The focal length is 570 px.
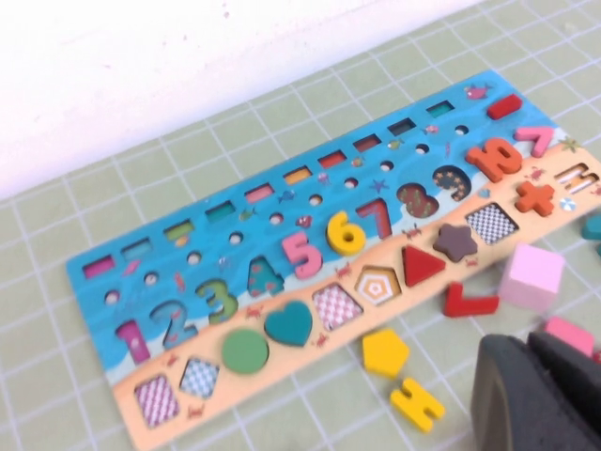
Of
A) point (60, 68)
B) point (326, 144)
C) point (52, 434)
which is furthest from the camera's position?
point (326, 144)

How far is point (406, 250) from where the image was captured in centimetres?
46.0

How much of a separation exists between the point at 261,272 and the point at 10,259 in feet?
0.703

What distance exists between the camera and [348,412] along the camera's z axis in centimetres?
40.1

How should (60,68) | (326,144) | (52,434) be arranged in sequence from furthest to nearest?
(326,144) → (60,68) → (52,434)

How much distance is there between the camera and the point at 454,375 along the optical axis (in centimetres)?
41.1

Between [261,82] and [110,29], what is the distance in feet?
0.529

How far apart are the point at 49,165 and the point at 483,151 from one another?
15.46 inches

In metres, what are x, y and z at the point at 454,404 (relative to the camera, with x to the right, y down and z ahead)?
(0.106, 0.121, 0.399)

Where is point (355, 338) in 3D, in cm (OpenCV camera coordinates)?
(4.0, 8.1, 43.0)

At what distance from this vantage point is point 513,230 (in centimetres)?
47.1

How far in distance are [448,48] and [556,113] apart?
134mm

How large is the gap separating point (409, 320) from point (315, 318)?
2.84 inches

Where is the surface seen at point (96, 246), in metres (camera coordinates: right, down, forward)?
(-0.175, 0.013, 0.488)

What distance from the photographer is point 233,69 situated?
0.550 meters

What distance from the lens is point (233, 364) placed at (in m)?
0.415

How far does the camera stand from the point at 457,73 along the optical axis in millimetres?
586

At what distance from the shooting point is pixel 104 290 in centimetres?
46.1

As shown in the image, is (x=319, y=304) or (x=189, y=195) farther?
(x=189, y=195)

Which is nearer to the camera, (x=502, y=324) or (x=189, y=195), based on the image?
(x=502, y=324)

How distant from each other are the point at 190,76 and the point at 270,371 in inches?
11.18

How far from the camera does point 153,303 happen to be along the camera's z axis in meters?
0.452
